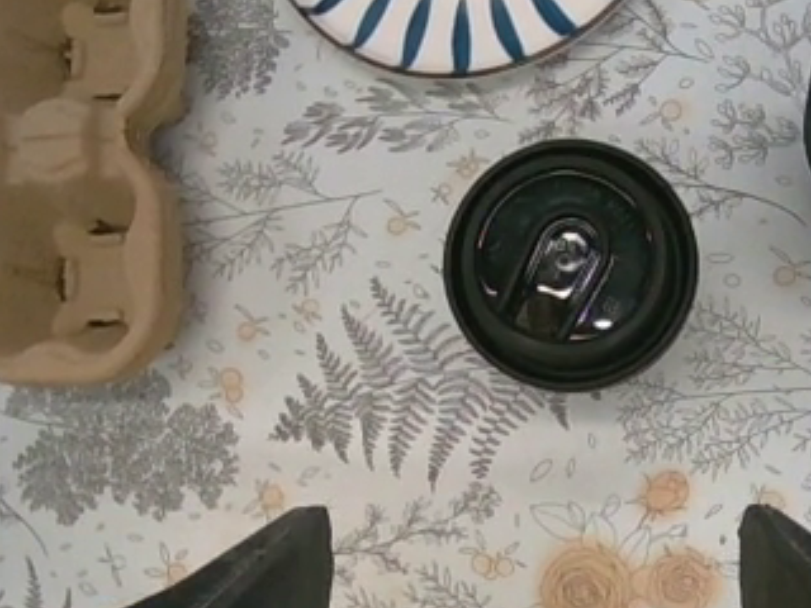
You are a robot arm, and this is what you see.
the lid near column 571, row 267 left or right of hand:
right
the lid near column 571, row 267 observed depth:
13.4 in
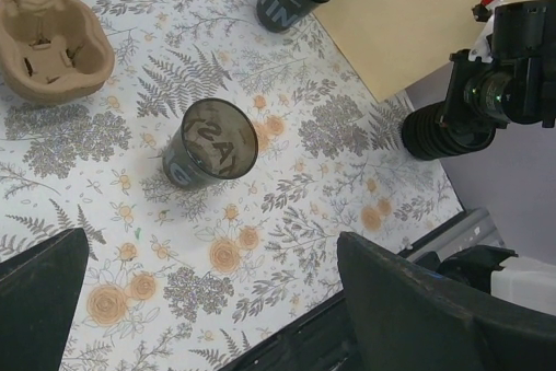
the cardboard carrier near column 26, row 14 left or right of hand:
left
the cardboard carrier near column 26, row 14 observed depth:
16.3 in
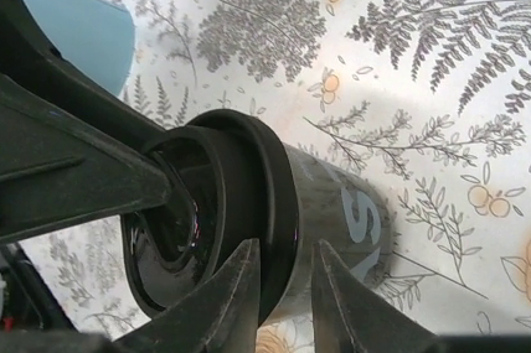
the cup near column 345, row 223 left or right of hand:
right
the cup near column 345, row 223 observed depth:
7.5 in
